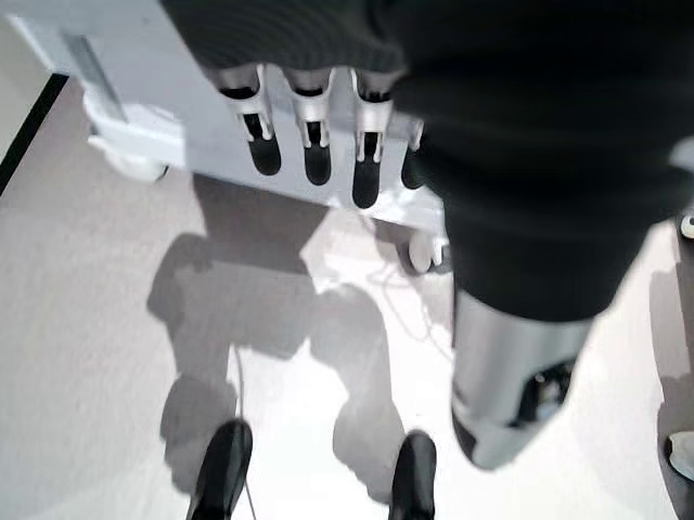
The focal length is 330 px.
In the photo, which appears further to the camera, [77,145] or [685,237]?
[685,237]

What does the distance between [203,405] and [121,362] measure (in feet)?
0.413

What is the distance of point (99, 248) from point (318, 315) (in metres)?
0.344

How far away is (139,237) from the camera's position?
0.518 m

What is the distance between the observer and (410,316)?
58.8cm

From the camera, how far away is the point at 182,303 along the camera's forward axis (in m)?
0.504

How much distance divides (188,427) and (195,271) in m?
0.228

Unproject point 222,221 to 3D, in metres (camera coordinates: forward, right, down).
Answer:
(0.555, -0.200, -0.111)

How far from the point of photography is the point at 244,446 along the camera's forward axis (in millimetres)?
450

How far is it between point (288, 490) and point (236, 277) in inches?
12.60

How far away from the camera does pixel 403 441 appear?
520 mm

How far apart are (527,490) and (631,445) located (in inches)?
9.77

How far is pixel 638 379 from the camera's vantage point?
66.8 centimetres

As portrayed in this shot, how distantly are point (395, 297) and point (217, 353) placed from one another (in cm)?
30.8

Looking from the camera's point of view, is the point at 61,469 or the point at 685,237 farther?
the point at 685,237

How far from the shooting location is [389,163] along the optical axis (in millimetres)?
337

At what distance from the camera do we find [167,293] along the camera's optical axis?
50.4 cm

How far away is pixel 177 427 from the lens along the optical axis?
455 mm

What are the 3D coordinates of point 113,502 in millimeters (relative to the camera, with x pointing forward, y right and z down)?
(415, -285, 266)

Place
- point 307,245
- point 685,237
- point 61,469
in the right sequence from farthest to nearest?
point 685,237 > point 307,245 > point 61,469

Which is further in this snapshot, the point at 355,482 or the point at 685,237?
the point at 685,237

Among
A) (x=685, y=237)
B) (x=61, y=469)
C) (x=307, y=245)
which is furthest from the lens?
(x=685, y=237)

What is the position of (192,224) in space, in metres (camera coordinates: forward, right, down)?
(0.543, -0.245, -0.103)
